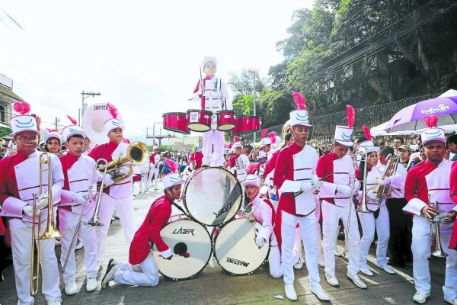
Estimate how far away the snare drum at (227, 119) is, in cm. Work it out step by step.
Opposite edges: (226, 109), (226, 131)
Actual size ≈ 37.0 cm
Apparent size = 131 - 109 = 22 px
Focal length ≈ 290 px
Depth = focal length × actual size / apparent size = 290 × 37.0 / 22 = 487.7 cm
